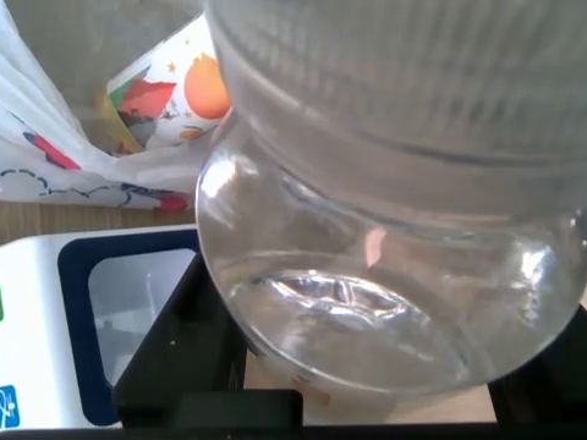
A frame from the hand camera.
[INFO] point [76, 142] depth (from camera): 0.183 m
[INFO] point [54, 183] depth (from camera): 0.210 m
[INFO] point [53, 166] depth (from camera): 0.198 m
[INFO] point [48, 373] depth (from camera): 0.161 m
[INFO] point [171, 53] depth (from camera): 0.237 m
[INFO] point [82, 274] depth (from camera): 0.178 m
